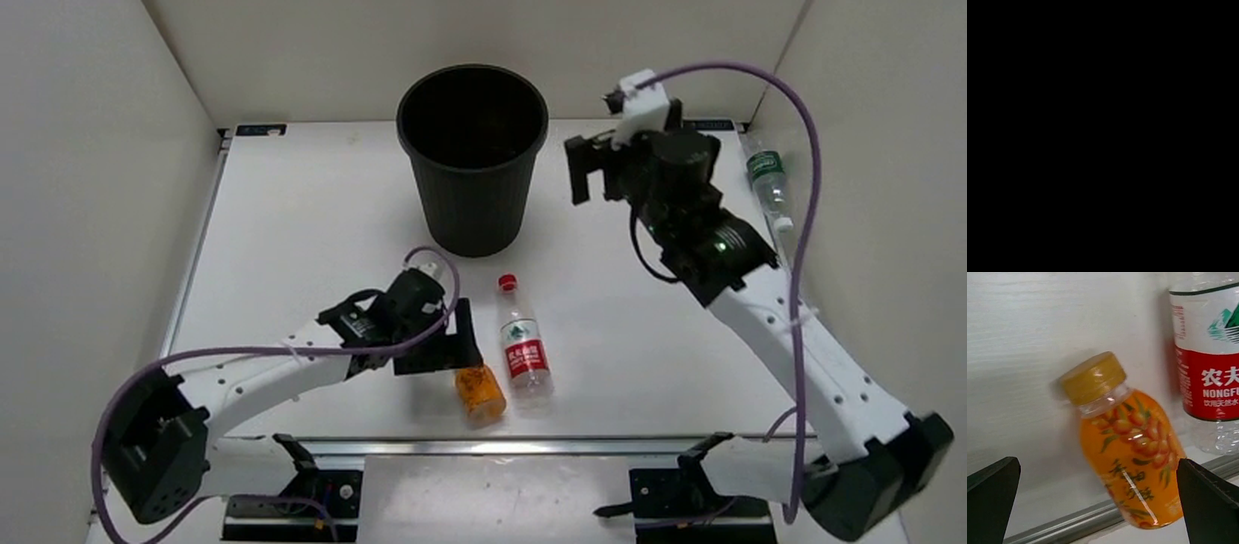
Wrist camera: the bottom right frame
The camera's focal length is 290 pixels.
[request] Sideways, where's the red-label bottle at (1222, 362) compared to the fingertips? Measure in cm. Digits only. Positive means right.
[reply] +8.0
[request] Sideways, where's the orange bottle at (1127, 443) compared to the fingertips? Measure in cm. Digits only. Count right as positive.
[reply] +1.7
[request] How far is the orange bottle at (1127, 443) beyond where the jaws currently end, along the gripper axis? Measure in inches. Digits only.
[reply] 0.8
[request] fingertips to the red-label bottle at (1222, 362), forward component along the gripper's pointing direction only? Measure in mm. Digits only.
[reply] 72
